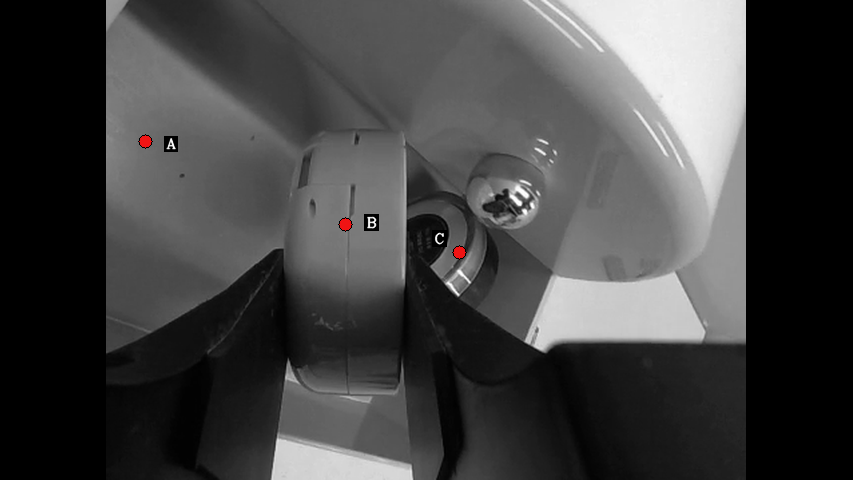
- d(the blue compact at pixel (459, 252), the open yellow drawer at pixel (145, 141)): 5.3 inches
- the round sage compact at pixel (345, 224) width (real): 1.1 inches
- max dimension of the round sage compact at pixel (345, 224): 2.6 inches
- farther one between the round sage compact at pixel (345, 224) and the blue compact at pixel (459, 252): The blue compact
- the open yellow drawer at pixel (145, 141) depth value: 7.6 inches
